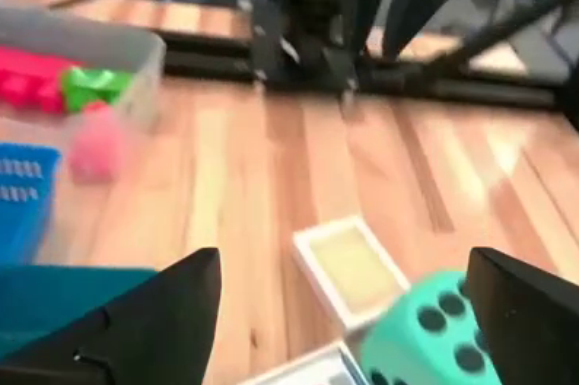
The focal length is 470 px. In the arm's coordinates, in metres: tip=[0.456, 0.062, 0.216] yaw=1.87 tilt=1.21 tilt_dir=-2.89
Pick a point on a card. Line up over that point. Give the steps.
Card: pixel (342, 269)
Where the gripper would land: below the picture
Offset right in the picture: about 0.040 m
Offset up in the picture: about 0.167 m
Picture right, in the arm's axes = (cos(yaw), sin(yaw)) = (cos(1.87), sin(1.87)) = (-0.295, 0.956)
Picture up, in the arm's axes = (-sin(yaw), cos(yaw)) = (-0.956, -0.295)
Move = offset right * picture right + offset up * picture up = 0.040 * (-0.295, 0.956) + 0.167 * (-0.956, -0.295) = (-0.171, -0.011) m
Target = tip + move = (0.456, 0.062) + (-0.171, -0.011) = (0.285, 0.051) m
Length of the move = sqrt((-0.171)^2 + (-0.011)^2) = 0.171 m
Lined up to begin with (within 0.02 m)? 0.171 >= 0.02, so no
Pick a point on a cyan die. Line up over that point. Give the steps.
Cyan die: pixel (432, 358)
Where the gripper would land: below the picture
Offset right in the picture: about 0.076 m
Offset up in the picture: about 0.063 m
Picture right, in the arm's axes = (cos(yaw), sin(yaw)) = (cos(1.87), sin(1.87)) = (-0.295, 0.956)
Picture up, in the arm's axes = (-sin(yaw), cos(yaw)) = (-0.956, -0.295)
Move = offset right * picture right + offset up * picture up = 0.076 * (-0.295, 0.956) + 0.063 * (-0.956, -0.295) = (-0.083, 0.054) m
Target = tip + move = (0.456, 0.062) + (-0.083, 0.054) = (0.373, 0.116) m
Length of the move = sqrt((-0.083)^2 + 0.054^2) = 0.099 m
Lined up to begin with (within 0.02 m)? 0.099 >= 0.02, so no
